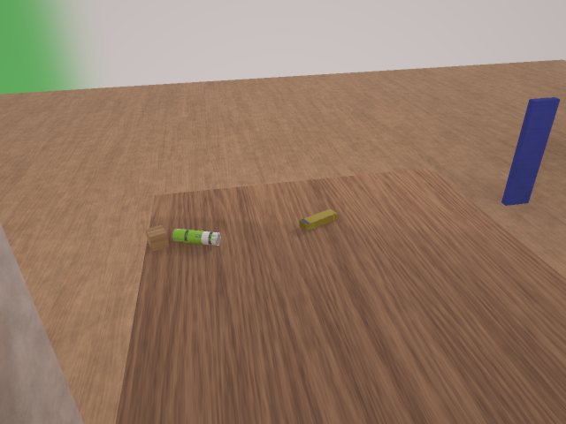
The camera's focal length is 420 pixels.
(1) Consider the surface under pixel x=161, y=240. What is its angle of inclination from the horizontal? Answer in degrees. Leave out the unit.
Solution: 90
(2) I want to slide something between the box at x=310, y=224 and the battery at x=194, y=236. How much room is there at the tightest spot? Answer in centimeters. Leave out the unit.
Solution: 11.7
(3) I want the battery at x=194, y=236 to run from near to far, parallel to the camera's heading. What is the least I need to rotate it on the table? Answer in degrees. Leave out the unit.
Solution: 78
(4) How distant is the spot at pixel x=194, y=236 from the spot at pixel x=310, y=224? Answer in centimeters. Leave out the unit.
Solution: 16.7
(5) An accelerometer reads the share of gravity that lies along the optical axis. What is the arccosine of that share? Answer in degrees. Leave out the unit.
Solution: 60
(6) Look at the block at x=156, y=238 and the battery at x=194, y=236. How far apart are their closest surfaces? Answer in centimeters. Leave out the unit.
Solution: 0.7
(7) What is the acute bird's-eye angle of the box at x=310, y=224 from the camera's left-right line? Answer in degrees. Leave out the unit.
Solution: 33
